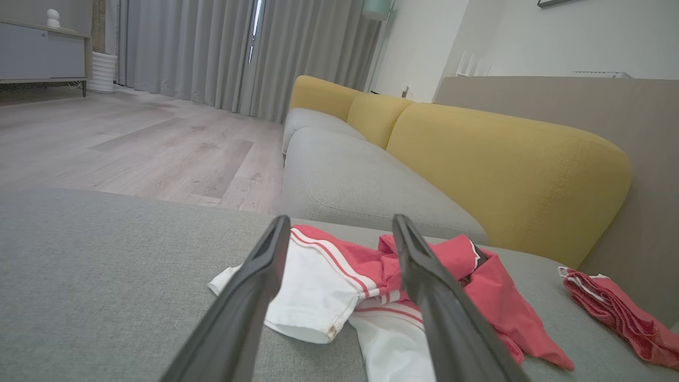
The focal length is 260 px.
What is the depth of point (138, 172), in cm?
116.7
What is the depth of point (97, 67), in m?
2.22
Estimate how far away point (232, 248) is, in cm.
29.3
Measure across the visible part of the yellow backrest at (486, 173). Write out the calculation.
Real size ~ 109.5 cm
Endpoints: (387, 147), (618, 209)
Size in pixels = sqrt((618 - 387)**2 + (209 - 147)**2) = 239 px
